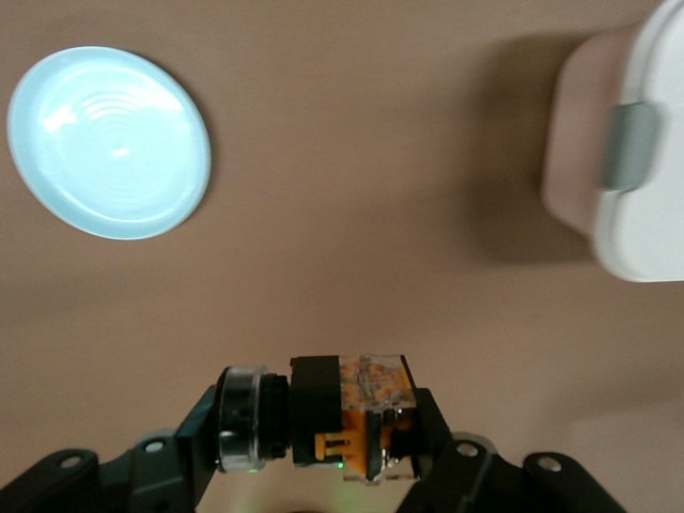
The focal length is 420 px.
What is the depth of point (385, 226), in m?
0.483
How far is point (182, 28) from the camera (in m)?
0.391
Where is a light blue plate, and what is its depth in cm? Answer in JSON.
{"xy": [108, 138], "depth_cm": 41.4}
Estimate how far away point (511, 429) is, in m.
0.619
